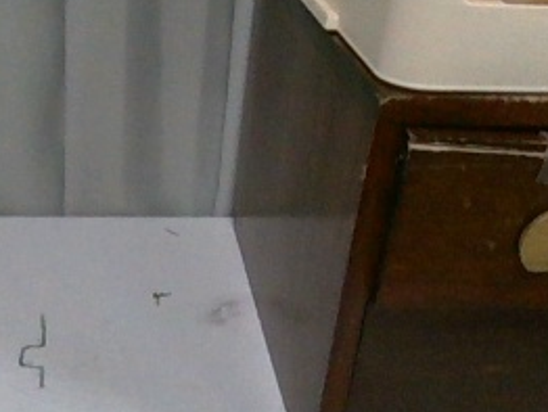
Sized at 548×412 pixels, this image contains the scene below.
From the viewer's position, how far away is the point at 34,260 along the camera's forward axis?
609mm

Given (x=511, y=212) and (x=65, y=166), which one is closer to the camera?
(x=511, y=212)

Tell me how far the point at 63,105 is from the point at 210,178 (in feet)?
0.430

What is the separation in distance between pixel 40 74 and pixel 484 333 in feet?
1.199

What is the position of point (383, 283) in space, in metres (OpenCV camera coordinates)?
(0.046, 0.034, 0.372)

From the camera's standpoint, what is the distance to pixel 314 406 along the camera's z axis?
0.425 m

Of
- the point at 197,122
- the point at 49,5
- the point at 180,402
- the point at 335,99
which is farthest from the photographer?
the point at 197,122

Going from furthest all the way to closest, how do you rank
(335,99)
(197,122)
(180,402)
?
(197,122), (180,402), (335,99)

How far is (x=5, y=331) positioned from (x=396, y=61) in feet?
1.047

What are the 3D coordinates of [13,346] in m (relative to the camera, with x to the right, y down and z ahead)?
(-0.167, 0.091, 0.518)

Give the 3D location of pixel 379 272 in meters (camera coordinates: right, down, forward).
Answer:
(0.044, 0.029, 0.371)

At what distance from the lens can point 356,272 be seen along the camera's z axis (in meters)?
0.377

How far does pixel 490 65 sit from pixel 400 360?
14.0 cm

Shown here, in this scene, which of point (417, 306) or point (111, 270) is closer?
point (417, 306)

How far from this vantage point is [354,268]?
37.6 centimetres

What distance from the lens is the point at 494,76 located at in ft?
1.162

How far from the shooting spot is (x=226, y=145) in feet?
2.152

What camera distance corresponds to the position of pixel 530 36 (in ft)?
1.148

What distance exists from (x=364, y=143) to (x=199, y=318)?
9.71 inches

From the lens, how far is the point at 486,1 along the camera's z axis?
34.4 cm

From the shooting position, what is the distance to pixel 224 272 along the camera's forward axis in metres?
0.622

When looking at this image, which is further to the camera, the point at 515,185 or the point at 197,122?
the point at 197,122

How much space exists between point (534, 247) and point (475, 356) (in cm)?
6.7
